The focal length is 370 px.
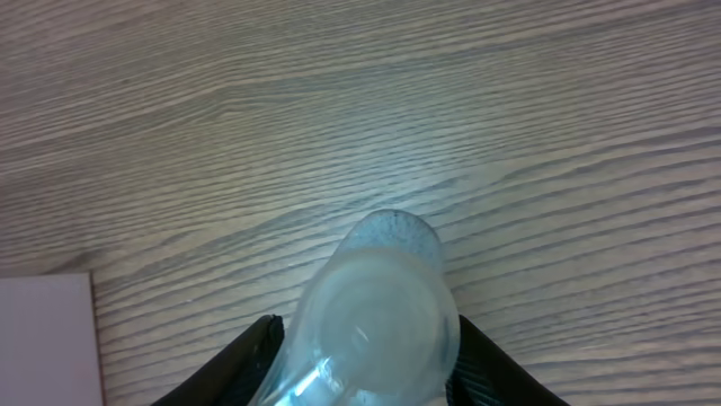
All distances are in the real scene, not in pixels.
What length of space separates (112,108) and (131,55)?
0.149ft

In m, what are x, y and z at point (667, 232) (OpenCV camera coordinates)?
(0.192, 0.019, 0.224)

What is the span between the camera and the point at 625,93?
0.239m

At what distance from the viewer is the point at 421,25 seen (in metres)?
0.264

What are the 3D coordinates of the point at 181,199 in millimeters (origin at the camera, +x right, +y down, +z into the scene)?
(-128, -2, 267)

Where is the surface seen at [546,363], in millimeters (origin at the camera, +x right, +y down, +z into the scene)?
(116, 99, 222)

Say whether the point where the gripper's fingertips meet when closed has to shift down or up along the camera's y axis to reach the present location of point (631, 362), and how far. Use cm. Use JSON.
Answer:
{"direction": "down", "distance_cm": 6.1}

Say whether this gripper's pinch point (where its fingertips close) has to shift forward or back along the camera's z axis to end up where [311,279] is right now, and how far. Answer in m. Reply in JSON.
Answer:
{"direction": "forward", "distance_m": 0.152}

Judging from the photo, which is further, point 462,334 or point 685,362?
point 685,362

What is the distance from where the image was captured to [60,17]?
30.3cm

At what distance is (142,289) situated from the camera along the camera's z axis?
261mm

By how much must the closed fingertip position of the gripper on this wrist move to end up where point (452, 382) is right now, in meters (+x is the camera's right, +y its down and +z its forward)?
(0.022, 0.007, -0.010)

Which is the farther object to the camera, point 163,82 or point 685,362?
point 163,82

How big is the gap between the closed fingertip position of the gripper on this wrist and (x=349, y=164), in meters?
0.172

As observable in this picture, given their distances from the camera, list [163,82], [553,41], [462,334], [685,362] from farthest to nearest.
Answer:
[163,82]
[553,41]
[685,362]
[462,334]

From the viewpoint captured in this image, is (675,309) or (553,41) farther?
(553,41)

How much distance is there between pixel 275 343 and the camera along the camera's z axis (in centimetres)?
9.2

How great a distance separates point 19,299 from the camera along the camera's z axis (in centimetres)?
21.6

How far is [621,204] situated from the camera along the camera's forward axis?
0.754 feet

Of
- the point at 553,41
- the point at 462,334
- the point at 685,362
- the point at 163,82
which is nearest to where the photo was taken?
the point at 462,334

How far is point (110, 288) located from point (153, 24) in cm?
20.8

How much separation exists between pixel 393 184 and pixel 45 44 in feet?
1.024

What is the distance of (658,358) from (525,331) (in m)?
0.076

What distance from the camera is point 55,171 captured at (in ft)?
0.928

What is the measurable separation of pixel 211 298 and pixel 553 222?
9.24 inches

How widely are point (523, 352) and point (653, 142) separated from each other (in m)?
0.158

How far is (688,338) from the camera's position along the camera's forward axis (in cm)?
21.5
